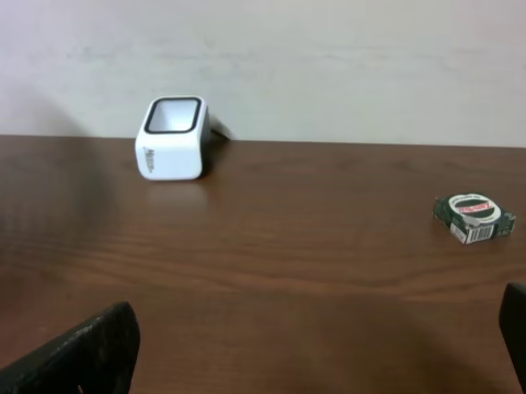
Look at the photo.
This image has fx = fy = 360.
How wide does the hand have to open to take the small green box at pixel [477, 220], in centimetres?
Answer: about 6.6 cm
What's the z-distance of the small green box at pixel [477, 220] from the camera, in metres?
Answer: about 0.376 m
